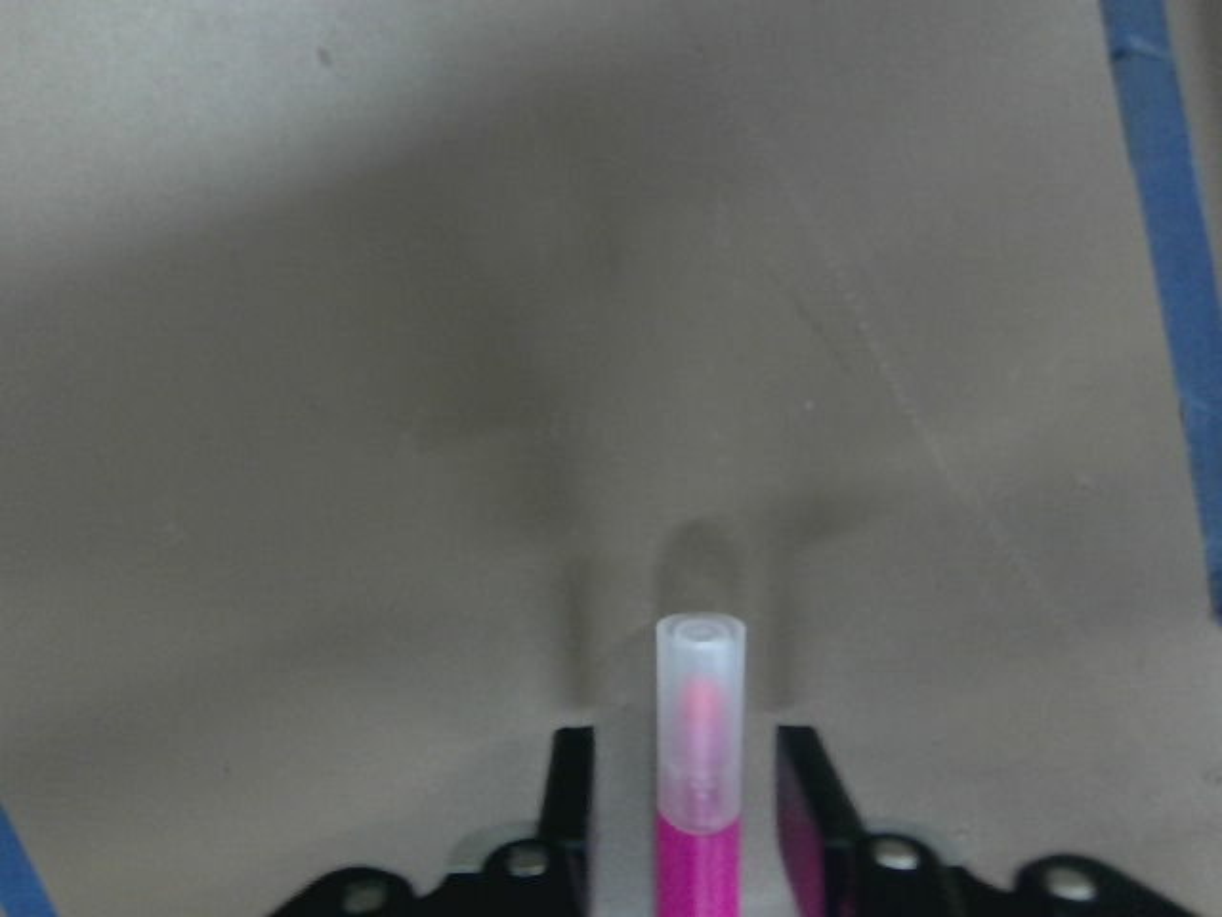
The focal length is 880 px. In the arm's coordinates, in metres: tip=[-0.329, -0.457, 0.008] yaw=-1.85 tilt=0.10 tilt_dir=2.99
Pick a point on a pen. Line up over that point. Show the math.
Pen: pixel (697, 644)
Where the gripper would land: (684, 778)
Gap right in the image ≈ 0.003 m
Gap up in the image ≈ 0.026 m
Image right, in the arm's axes = (cos(yaw), sin(yaw)) = (cos(-1.85), sin(-1.85)) = (-0.276, -0.961)
Image up, in the arm's axes = (-sin(yaw), cos(yaw)) = (0.961, -0.276)
Move = gap right * image right + gap up * image up = 0.003 * (-0.276, -0.961) + 0.026 * (0.961, -0.276) = (0.024, -0.010) m
New position = tip + move = (-0.329, -0.457) + (0.024, -0.010) = (-0.305, -0.467) m
Length of the move = sqrt(0.024^2 + (-0.010)^2) = 0.026 m
Lined up before moving (within 0.02 m)? 0.026 >= 0.02, so no
